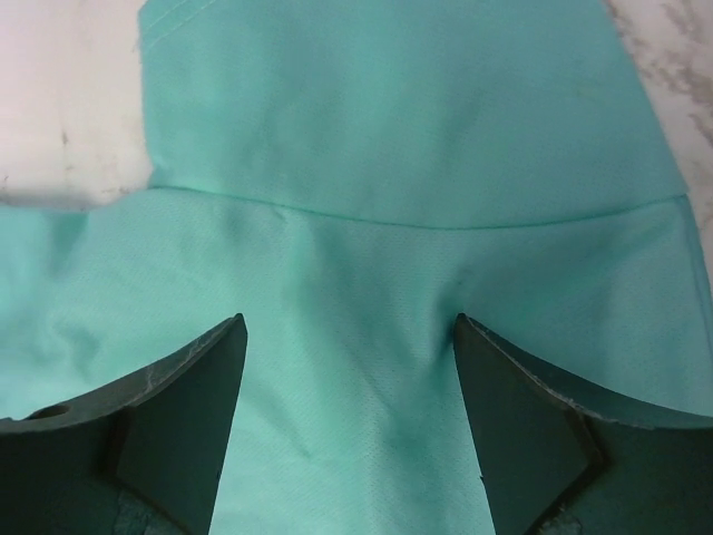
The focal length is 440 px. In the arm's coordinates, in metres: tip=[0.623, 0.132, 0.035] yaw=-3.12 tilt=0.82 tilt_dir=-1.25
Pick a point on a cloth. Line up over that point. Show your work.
Cloth: at (382, 167)
Where the gripper would land: (361, 320)
Offset right in the image ≈ 0.008 m
Offset up in the image ≈ 0.056 m
Image right, in the arm's axes = (cos(yaw), sin(yaw)) = (cos(-3.12), sin(-3.12)) = (-1.000, -0.022)
Image up, in the arm's axes = (-sin(yaw), cos(yaw)) = (0.022, -1.000)
Move = offset right × image right + offset up × image up = 0.008 × (-1.000, -0.022) + 0.056 × (0.022, -1.000) = (-0.007, -0.056) m
Target = tip + move = (0.623, 0.132) + (-0.007, -0.056) = (0.616, 0.076) m
Length of the move = √((-0.007)² + (-0.056)²) = 0.056 m
Lined up before the move (within 0.02 m)? 0.056 ≥ 0.02, so no
